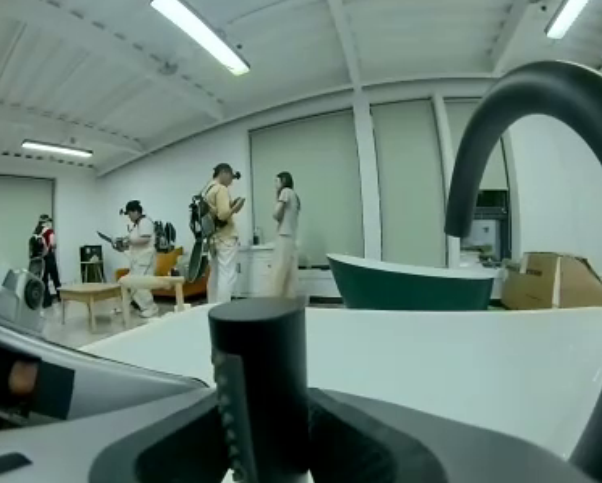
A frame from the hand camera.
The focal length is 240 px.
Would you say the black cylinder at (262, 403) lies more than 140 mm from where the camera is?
no
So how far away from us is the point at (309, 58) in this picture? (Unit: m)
approximately 2.482 m
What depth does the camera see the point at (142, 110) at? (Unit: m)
approximately 2.878 m
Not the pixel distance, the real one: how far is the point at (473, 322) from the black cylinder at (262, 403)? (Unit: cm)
approximately 75.4 cm
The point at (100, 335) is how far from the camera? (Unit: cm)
approximately 181.7 cm
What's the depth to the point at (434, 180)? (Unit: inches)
approximately 109.7 in
